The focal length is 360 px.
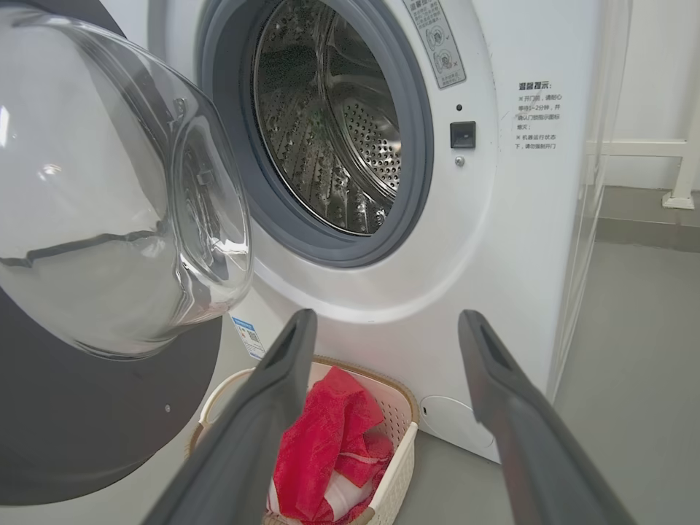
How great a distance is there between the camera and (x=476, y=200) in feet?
1.01

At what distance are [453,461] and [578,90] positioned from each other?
475 mm

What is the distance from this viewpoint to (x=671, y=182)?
0.82 m

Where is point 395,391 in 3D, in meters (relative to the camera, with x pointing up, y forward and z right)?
(-0.173, 0.473, 0.061)

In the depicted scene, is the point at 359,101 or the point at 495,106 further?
the point at 359,101

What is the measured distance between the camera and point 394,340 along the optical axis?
1.465 ft

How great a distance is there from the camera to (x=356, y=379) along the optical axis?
0.51m

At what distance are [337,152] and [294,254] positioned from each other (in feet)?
1.02

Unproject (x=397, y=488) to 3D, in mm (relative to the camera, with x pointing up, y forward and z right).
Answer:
(-242, 375, 51)

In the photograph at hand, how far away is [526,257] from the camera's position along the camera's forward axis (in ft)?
0.95

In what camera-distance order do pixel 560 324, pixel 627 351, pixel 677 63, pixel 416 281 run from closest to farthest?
pixel 560 324, pixel 416 281, pixel 627 351, pixel 677 63

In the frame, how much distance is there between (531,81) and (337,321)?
36.6 centimetres

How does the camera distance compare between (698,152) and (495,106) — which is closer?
(495,106)

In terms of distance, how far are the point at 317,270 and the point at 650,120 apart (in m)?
0.88

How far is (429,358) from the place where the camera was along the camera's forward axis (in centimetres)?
42.6

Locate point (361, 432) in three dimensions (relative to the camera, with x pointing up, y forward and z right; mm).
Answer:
(-205, 430, 14)

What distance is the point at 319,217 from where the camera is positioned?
547 millimetres

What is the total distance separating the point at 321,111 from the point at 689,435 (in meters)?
0.79

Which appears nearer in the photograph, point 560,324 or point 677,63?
point 560,324

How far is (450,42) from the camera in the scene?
26.0 cm

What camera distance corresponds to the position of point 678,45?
2.250 feet

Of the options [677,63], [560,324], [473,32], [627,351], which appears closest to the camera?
[473,32]

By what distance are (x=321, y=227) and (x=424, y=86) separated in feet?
0.91
